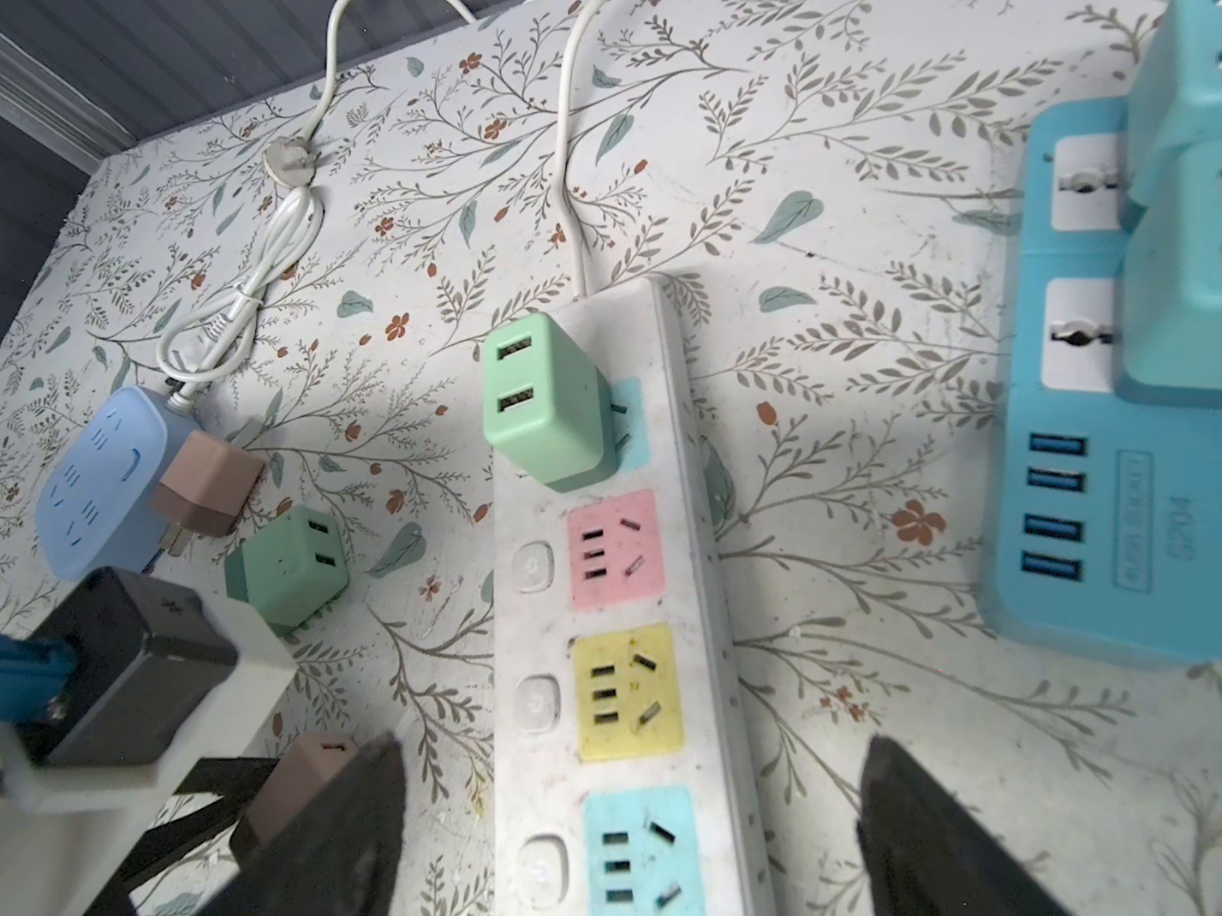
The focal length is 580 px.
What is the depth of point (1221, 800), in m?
0.14
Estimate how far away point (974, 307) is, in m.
0.21
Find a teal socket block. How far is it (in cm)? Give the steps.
Location: (545, 386)
Opposite edges: (536, 312), (555, 489)
Span in the image = √((555 - 536)² + (489 - 312)²) = 178 px
Physical span ≈ 5.5 cm
Depth = focal length · physical span / span in the image = 580 · 5.5 / 178 = 17.9 cm
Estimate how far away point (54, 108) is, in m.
0.59
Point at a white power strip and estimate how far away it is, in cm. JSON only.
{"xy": [631, 840], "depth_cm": 16.2}
